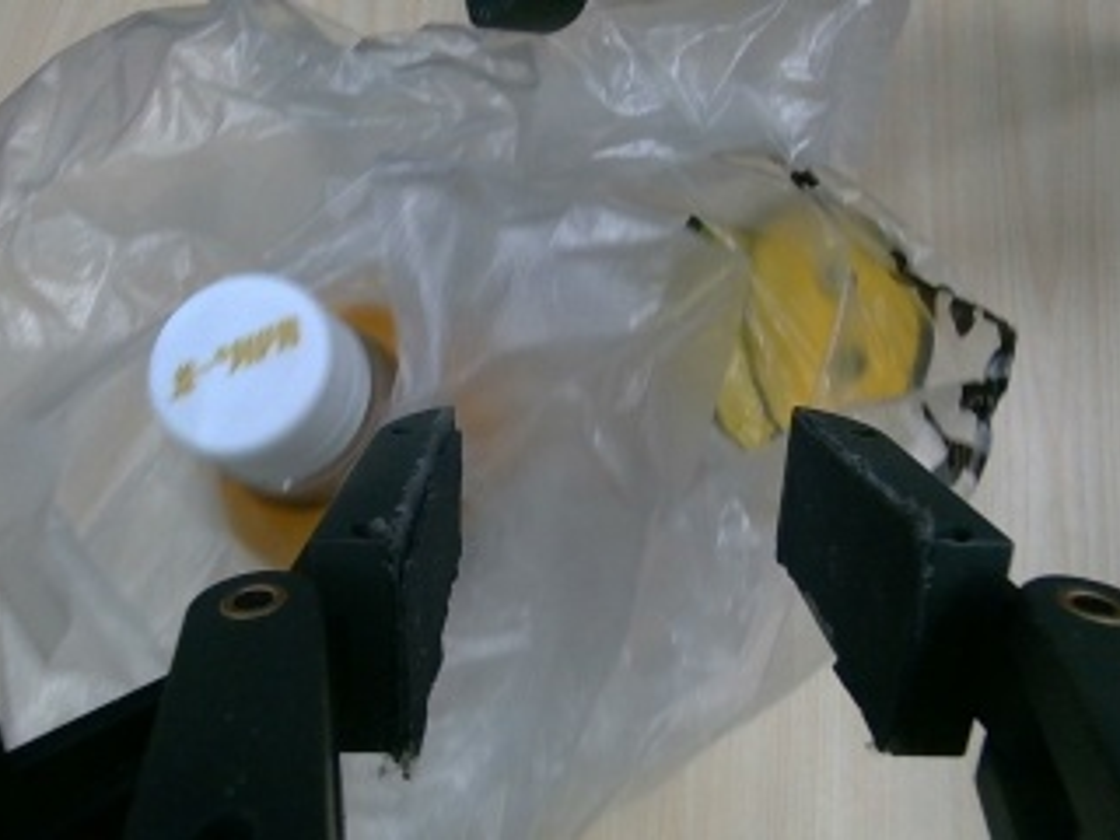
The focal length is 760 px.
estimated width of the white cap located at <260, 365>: 3.3 centimeters
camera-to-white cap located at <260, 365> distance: 11.2 centimeters
